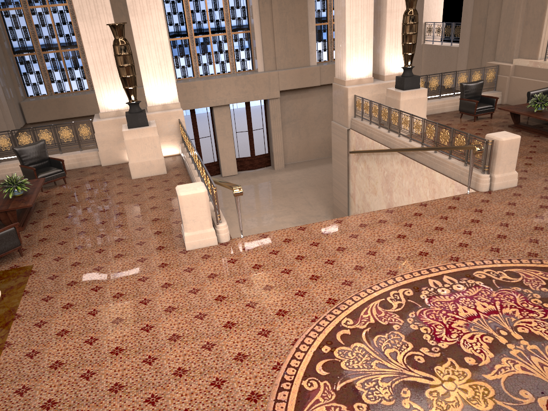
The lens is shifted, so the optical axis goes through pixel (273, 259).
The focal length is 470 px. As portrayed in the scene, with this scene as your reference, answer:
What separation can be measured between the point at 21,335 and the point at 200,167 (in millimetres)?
3803

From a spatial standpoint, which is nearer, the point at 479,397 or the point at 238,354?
the point at 479,397

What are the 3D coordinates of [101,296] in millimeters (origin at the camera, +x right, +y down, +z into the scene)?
(-2042, 434, 5596)

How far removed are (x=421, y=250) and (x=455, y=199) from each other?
1.82 meters

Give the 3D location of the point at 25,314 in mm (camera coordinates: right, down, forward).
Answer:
(-2824, 630, 5368)

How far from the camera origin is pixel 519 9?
39.1ft

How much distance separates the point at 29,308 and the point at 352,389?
12.6 feet

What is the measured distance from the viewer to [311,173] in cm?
1813

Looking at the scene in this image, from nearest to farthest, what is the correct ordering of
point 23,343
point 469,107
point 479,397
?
point 479,397 < point 23,343 < point 469,107

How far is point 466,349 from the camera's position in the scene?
4.28m

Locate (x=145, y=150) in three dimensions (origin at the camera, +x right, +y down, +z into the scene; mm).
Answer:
(-2548, -2158, 9335)

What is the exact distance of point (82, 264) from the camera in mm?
6359

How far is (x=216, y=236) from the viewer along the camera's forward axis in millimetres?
6510

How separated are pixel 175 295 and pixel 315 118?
1504cm

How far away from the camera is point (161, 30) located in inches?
390

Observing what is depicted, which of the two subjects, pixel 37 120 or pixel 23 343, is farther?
pixel 37 120

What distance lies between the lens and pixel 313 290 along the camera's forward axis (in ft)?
17.5

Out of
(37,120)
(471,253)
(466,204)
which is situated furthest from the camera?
(37,120)

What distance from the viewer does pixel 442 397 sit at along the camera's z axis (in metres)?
3.80

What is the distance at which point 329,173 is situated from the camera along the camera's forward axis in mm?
18015

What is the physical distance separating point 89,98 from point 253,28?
20.4 feet

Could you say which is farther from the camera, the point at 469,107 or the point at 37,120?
the point at 37,120

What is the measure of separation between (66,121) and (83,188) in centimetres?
879
